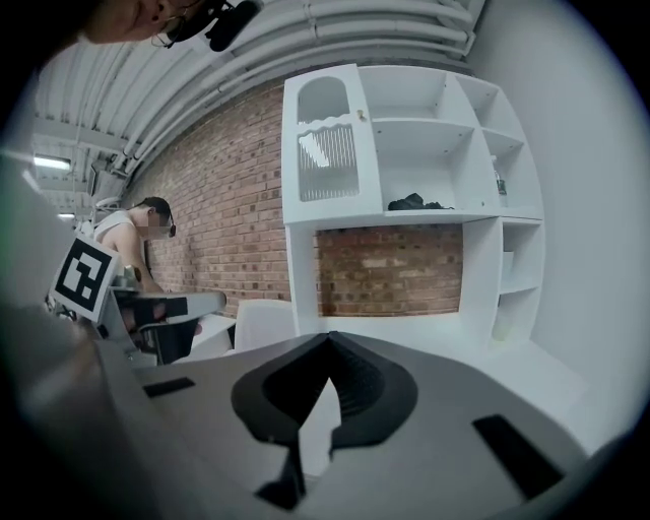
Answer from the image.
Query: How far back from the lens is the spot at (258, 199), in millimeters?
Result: 822 mm
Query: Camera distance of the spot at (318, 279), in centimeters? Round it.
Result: 79 cm
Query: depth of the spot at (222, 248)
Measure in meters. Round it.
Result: 0.91 m
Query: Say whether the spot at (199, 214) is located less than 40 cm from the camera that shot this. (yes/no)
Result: no
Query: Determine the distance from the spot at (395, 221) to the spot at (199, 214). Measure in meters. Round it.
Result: 1.29 m
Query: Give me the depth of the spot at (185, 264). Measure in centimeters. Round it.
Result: 101 cm
